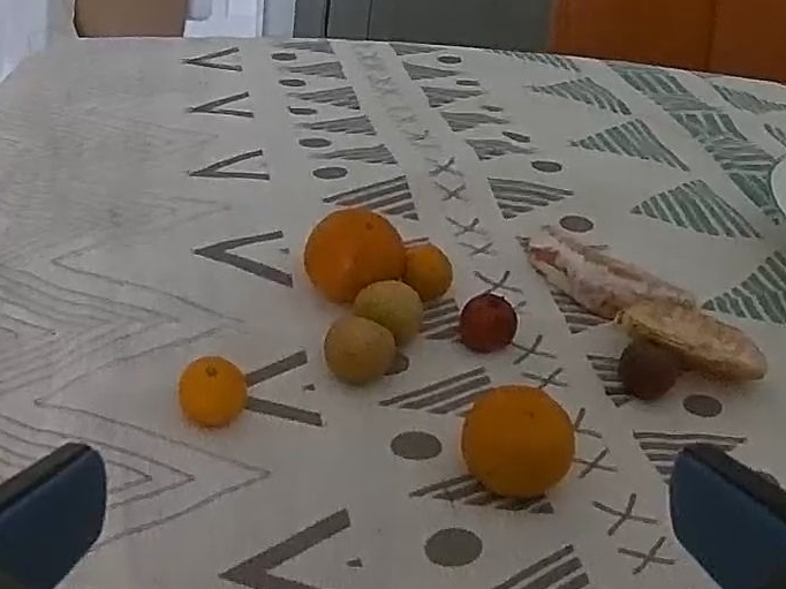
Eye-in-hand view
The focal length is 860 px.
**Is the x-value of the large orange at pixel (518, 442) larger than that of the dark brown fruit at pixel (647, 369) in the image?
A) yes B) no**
B) no

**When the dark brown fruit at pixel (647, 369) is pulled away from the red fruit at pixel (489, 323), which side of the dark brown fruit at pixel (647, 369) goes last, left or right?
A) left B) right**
A) left

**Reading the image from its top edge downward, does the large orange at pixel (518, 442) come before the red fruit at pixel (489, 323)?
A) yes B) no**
B) no

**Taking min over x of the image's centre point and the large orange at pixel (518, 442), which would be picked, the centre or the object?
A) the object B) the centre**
B) the centre

